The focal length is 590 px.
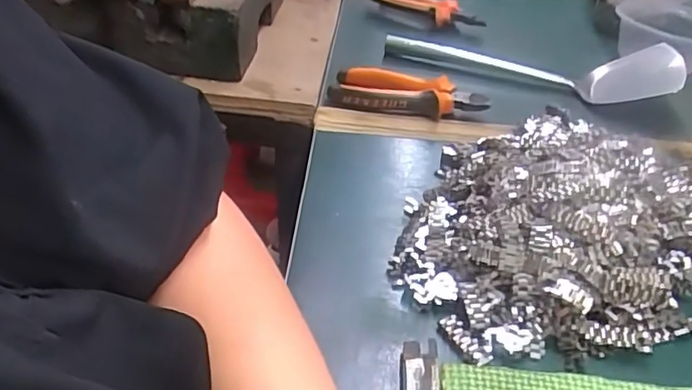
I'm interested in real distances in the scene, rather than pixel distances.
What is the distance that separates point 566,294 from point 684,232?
0.435 feet

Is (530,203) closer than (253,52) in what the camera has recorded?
Yes

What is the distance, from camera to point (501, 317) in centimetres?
36.8

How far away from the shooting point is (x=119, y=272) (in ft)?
0.79

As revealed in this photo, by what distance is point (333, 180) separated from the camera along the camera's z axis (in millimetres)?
500

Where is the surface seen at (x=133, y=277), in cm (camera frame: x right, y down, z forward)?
(-8.7, 3.4, 24.4)

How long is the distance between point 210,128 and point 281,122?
0.29 metres

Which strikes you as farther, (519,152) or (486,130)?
(486,130)

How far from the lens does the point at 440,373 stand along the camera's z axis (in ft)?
1.08

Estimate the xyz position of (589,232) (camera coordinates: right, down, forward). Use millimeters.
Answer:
(162, 25, 384)

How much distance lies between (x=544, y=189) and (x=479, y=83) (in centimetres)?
27.5

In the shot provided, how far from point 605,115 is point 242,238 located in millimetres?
466

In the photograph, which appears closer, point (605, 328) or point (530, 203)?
point (605, 328)

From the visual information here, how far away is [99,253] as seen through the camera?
9.15 inches

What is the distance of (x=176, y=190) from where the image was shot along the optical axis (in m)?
0.28

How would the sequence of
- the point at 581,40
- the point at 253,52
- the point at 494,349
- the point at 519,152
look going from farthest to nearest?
the point at 581,40 → the point at 253,52 → the point at 519,152 → the point at 494,349

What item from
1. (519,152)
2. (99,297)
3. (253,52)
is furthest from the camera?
(253,52)

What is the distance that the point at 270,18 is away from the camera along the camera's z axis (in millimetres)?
750

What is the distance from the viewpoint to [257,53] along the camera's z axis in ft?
2.27

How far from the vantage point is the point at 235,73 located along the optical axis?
619 millimetres

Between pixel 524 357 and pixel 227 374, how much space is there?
0.626 ft

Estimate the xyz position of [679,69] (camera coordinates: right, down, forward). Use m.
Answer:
(0.315, -0.118, 0.543)

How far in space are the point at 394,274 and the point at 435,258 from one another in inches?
1.19
